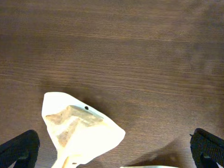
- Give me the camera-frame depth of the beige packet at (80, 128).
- 23.8 cm
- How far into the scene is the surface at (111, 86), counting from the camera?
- 29.2 cm
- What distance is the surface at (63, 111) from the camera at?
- 27.3 cm
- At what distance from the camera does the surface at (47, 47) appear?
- 32.6 cm
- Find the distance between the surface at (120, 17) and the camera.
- 31.6 cm
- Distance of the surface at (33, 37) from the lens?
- 33.6 cm
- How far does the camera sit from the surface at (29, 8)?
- 35.2 cm
